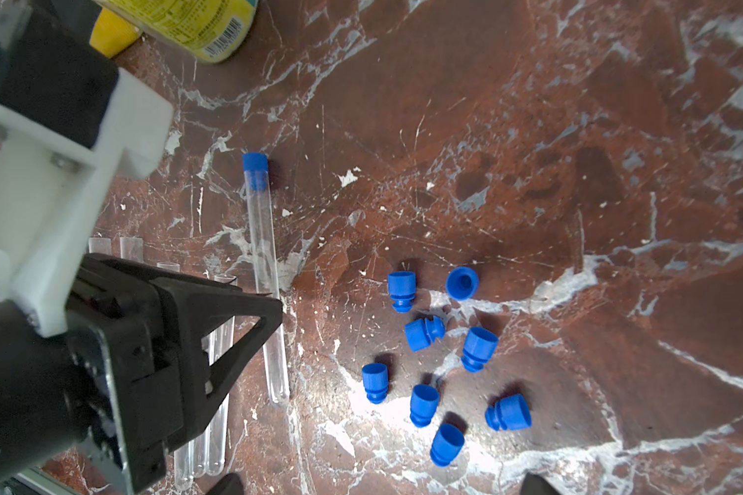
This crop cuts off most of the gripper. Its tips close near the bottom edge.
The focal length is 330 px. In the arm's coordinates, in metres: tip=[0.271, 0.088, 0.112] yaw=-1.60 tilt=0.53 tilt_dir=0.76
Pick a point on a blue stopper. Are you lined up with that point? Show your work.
Blue stopper: pixel (507, 416)
Going straight down, the gripper lands at: (452, 374)
Error right in the image ≈ 0.030 m
Error up in the image ≈ -0.012 m
Image right, in the arm's axes = (cos(yaw), sin(yaw)) = (cos(-1.60), sin(-1.60)) = (-0.029, -1.000)
Image up, in the arm's axes = (-sin(yaw), cos(yaw)) = (1.000, -0.029)
Move = error right · image right + error up · image up = 0.030 · (-0.029, -1.000) + (-0.012) · (1.000, -0.029) = (-0.013, -0.030) m
Goal = tip + move = (0.271, 0.088) + (-0.013, -0.030) = (0.258, 0.058) m
Distance to move = √((-0.013)² + (-0.030)²) = 0.033 m
Lined up (within 0.02 m)? 0.033 ≥ 0.02, so no
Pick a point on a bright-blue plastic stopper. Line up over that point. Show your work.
Bright-blue plastic stopper: pixel (428, 329)
Going straight down, the gripper lands at: (452, 374)
Error right in the image ≈ -0.011 m
Error up in the image ≈ 0.026 m
Image right, in the arm's axes = (cos(yaw), sin(yaw)) = (cos(-1.60), sin(-1.60)) = (-0.029, -1.000)
Image up, in the arm's axes = (-sin(yaw), cos(yaw)) = (1.000, -0.029)
Move = error right · image right + error up · image up = -0.011 · (-0.029, -1.000) + 0.026 · (1.000, -0.029) = (0.026, 0.010) m
Goal = tip + move = (0.271, 0.088) + (0.026, 0.010) = (0.297, 0.098) m
Distance to move = √(0.026² + 0.010²) = 0.028 m
Lined up already (within 0.02 m)? 0.028 ≥ 0.02, so no
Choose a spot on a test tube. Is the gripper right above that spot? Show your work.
Test tube: pixel (256, 162)
Going straight down, the gripper lands at: (452, 374)
Error right in the image ≈ -0.126 m
Error up in the image ≈ 0.119 m
Image right, in the arm's axes = (cos(yaw), sin(yaw)) = (cos(-1.60), sin(-1.60)) = (-0.029, -1.000)
Image up, in the arm's axes = (-sin(yaw), cos(yaw)) = (1.000, -0.029)
Move = error right · image right + error up · image up = -0.126 · (-0.029, -1.000) + 0.119 · (1.000, -0.029) = (0.123, 0.123) m
Goal = tip + move = (0.271, 0.088) + (0.123, 0.123) = (0.394, 0.211) m
Distance to move = √(0.123² + 0.123²) = 0.174 m
Lined up (within 0.02 m)? 0.174 ≥ 0.02, so no
